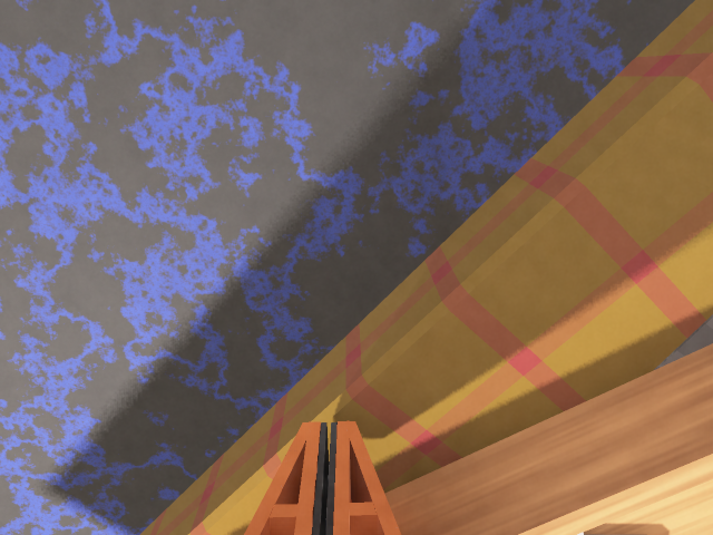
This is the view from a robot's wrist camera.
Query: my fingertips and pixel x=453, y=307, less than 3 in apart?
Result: yep
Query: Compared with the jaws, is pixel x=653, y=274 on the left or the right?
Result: right
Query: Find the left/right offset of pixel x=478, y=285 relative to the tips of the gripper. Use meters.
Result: right by 0.032 m
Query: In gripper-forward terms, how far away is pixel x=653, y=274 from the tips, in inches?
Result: 0.2 in
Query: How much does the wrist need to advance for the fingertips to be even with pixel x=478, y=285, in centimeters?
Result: 0.5 cm
